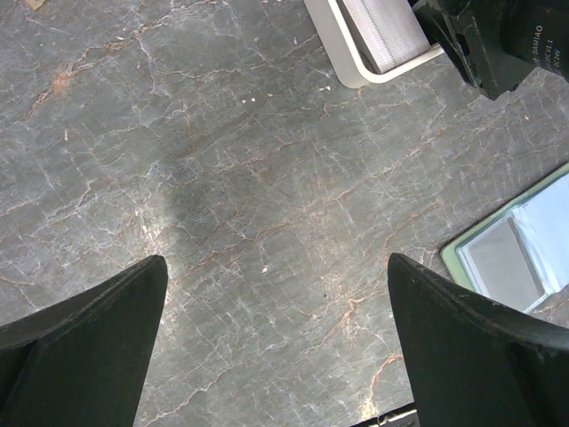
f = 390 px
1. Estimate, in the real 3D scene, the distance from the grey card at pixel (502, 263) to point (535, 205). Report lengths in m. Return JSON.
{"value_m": 0.061}
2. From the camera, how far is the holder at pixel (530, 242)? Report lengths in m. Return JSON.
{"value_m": 0.347}
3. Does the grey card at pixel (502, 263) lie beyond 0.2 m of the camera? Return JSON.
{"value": true}
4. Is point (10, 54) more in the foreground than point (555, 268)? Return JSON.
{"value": true}
